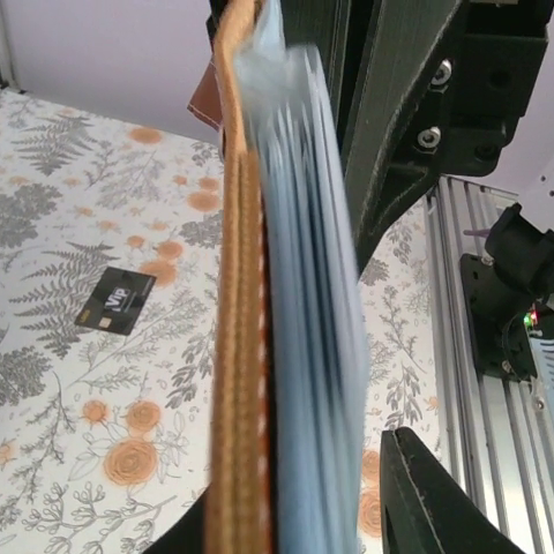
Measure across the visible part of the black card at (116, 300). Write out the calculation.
Physical span ~ 5.3 cm
Opposite edges: (94, 290), (140, 312)
Span in pixels = sqrt((140 - 94)**2 + (312 - 290)**2) = 51 px
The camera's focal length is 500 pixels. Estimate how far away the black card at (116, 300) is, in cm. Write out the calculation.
Distance from the camera = focal length * physical span / span in pixels = 500 * 5.3 / 51 = 52.0 cm
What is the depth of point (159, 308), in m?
0.511
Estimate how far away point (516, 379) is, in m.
0.547
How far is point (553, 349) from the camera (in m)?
0.599
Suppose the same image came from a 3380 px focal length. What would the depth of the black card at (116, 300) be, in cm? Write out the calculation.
Distance from the camera = focal length * physical span / span in pixels = 3380 * 5.3 / 51 = 351.3 cm
